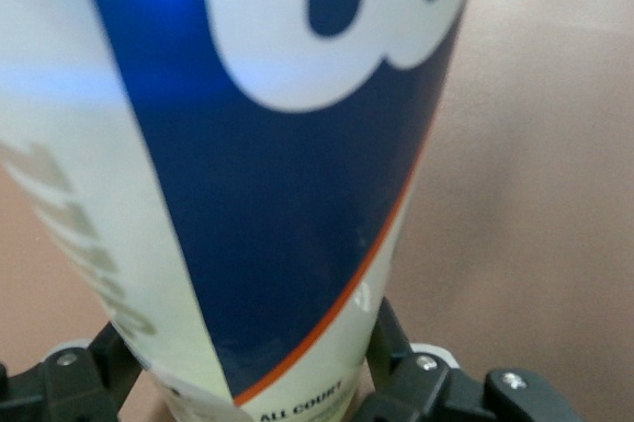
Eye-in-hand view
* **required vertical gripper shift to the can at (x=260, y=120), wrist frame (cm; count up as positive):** 7.8
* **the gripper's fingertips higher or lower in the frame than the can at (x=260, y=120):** lower
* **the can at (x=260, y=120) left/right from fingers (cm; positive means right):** 0.7
